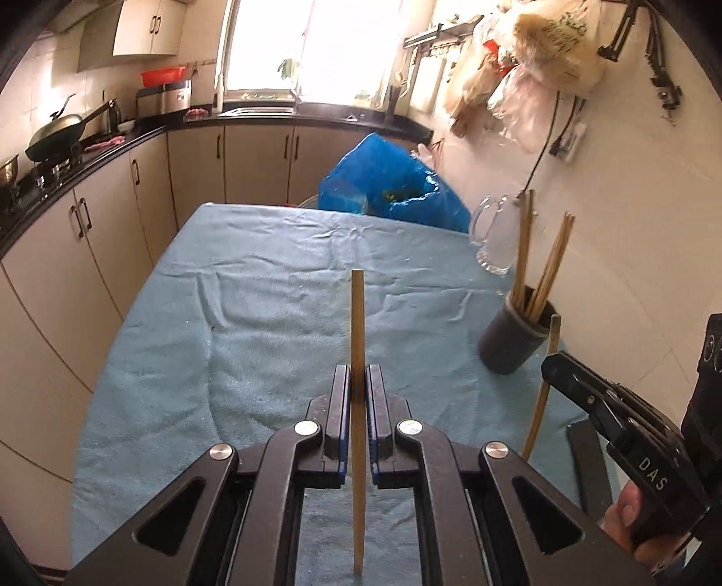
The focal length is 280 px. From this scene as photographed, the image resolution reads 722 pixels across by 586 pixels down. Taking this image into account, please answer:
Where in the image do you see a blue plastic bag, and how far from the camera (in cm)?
[392,189], 81.6 cm

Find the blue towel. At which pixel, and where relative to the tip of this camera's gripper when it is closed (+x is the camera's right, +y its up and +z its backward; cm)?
(270, 297), offset (-11.6, 4.0, -22.5)

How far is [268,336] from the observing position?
31.2 centimetres

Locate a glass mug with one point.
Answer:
[494, 239]

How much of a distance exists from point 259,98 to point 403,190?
143.2 centimetres

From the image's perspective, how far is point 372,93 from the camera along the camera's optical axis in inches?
60.05

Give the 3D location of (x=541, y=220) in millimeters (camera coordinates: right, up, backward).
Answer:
(482, 215, -595)

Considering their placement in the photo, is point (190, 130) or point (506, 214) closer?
point (506, 214)

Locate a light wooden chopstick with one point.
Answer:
(358, 324)

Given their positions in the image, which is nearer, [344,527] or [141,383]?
[344,527]

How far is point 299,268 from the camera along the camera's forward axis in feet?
1.35

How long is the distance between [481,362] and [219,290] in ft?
1.22

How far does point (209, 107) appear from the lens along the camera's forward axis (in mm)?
1270

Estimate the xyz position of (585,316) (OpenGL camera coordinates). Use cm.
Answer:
(49.6, -3.1, -45.5)

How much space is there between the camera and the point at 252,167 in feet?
4.17

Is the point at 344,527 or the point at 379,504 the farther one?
the point at 379,504

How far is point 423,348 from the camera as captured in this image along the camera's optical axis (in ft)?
1.14

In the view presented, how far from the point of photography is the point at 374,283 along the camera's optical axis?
41.9 centimetres

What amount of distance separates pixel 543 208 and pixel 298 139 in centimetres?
115.8

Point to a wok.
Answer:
(58,133)

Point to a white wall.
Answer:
[631, 225]

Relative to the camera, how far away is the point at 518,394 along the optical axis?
318 mm

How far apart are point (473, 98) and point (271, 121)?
94.4 centimetres
